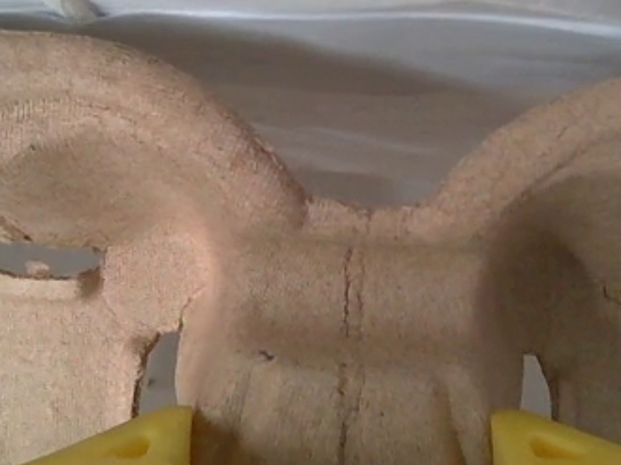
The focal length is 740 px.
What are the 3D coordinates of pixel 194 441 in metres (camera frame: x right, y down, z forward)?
(-0.013, 0.024, 0.089)

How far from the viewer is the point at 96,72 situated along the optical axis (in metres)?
0.09

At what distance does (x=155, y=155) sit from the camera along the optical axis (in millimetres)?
89

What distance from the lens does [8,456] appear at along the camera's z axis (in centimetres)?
13.1

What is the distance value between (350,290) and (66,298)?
0.06m

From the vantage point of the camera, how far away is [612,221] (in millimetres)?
98

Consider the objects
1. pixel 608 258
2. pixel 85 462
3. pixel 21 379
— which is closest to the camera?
pixel 85 462

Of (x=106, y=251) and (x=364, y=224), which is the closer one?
(x=364, y=224)

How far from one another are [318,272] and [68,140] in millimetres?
34

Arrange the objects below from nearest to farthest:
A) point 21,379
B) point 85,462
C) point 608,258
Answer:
point 85,462, point 608,258, point 21,379

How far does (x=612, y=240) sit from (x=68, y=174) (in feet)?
0.24

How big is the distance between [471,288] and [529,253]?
0.069ft

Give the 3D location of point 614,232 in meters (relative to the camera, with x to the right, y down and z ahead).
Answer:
(0.042, 0.000, 0.101)

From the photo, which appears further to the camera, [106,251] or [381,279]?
[106,251]

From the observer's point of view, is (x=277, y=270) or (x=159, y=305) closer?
(x=277, y=270)

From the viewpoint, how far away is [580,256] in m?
0.11

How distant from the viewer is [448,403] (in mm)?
87

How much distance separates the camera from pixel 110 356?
0.13 m

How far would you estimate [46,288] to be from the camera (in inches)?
4.93

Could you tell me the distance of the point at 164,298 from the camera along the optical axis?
0.12 m

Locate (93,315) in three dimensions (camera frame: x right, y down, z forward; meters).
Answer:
(-0.036, 0.014, 0.126)

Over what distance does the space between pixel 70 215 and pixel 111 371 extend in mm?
31
